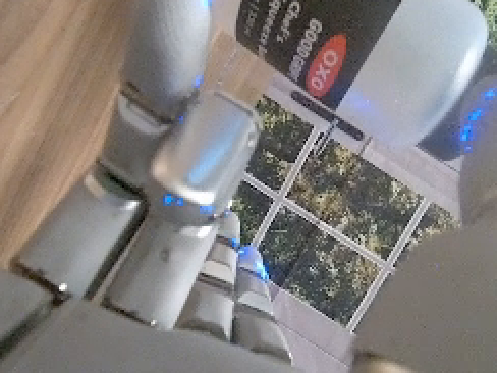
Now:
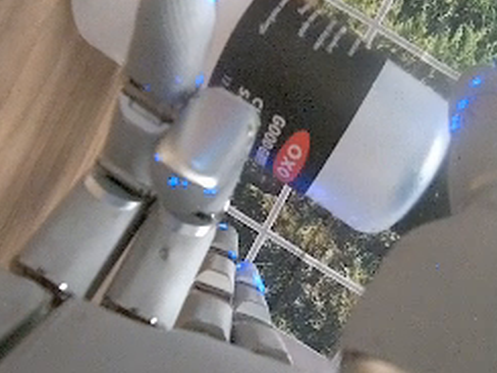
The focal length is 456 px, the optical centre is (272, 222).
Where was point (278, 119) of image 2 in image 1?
[314, 23]
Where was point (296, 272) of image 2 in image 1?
[311, 239]
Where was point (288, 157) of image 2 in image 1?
[323, 66]
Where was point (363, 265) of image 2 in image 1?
[378, 233]
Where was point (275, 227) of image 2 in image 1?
[291, 194]
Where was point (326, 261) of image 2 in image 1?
[341, 229]
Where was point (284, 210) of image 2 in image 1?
[299, 178]
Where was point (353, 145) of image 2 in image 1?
[389, 50]
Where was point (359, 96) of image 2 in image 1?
out of view
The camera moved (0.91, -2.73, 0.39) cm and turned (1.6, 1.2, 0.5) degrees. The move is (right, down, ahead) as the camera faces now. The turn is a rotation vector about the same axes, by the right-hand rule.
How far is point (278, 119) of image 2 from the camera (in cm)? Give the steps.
Same point in image 1: (314, 23)
Lens distortion: small, but non-square pixels can throw off triangulation
Depth by eye ≈ 16.2 cm
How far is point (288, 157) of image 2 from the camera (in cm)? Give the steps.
Same point in image 1: (323, 66)
Lens distortion: small, but non-square pixels can throw off triangulation
Depth by eye ≈ 16.8 cm
